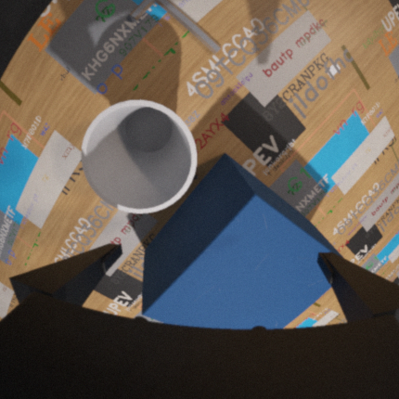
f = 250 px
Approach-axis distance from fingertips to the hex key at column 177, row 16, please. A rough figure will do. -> It's 8 centimeters.
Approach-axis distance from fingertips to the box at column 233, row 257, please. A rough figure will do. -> It's 5 centimeters.
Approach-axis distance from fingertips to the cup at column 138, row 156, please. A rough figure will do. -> It's 9 centimeters.
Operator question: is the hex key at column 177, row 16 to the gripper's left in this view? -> Yes.
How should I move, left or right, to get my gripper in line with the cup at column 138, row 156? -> The answer is left.
